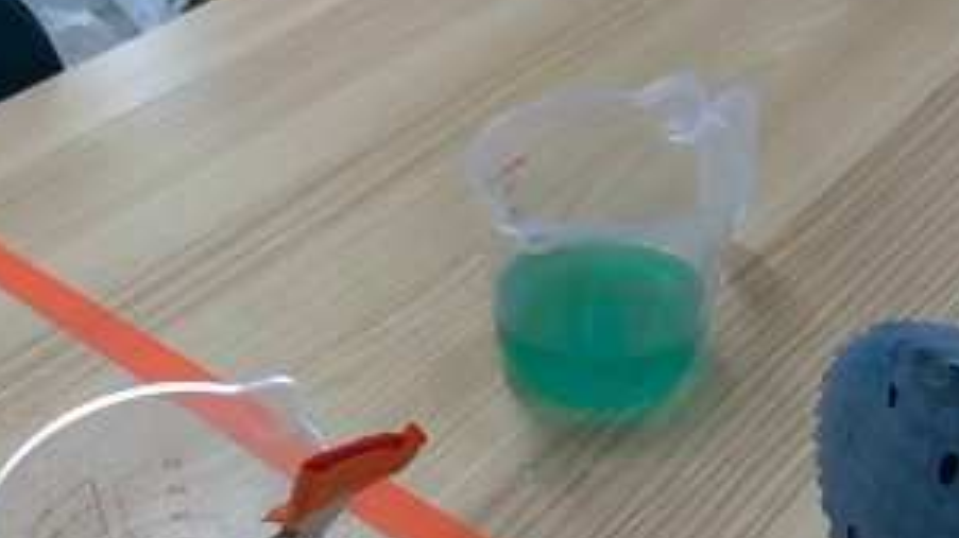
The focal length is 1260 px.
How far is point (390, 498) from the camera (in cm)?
42.5
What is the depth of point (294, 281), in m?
0.53
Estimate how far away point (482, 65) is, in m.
0.67
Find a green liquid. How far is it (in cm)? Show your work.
Location: (600, 323)
Edge pixels: (498, 329), (702, 329)
Apparent size = 702 − 498 = 204 px
Actual size ≈ 7.0 cm
Distance from the camera = focal length × actual size / apparent size = 1260 × 7.0 / 204 = 43.2 cm
